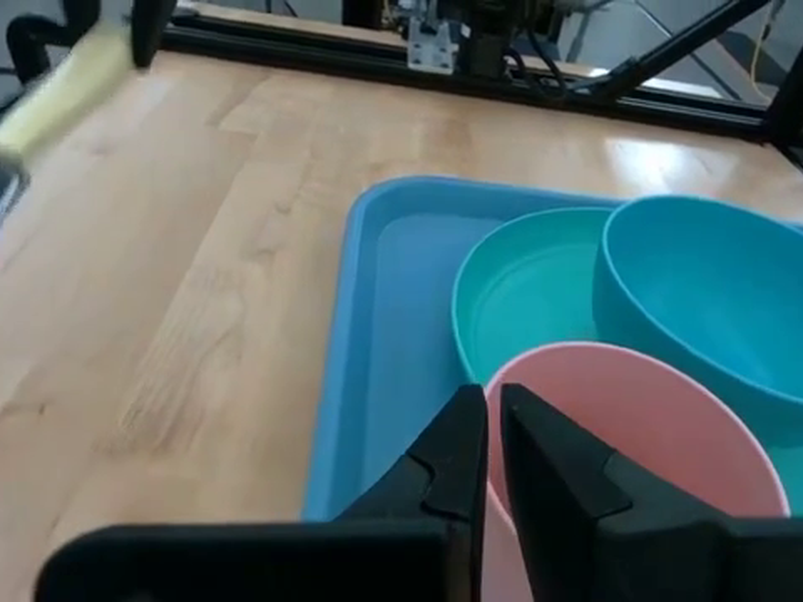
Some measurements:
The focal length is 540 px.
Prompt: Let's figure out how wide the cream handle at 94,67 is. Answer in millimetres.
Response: 19 mm

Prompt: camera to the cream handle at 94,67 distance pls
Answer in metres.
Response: 0.218 m

